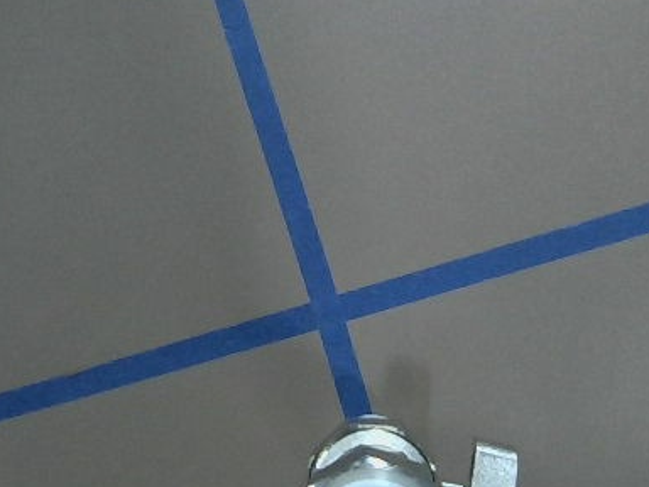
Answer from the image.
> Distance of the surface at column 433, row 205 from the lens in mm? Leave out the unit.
273
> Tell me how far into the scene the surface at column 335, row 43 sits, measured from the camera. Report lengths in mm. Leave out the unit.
275
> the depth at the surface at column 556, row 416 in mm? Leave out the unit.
270
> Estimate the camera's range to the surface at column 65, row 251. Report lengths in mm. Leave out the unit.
283
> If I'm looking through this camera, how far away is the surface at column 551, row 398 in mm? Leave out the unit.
270
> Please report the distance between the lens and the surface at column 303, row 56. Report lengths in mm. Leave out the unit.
276
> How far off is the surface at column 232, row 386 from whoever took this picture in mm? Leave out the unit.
279
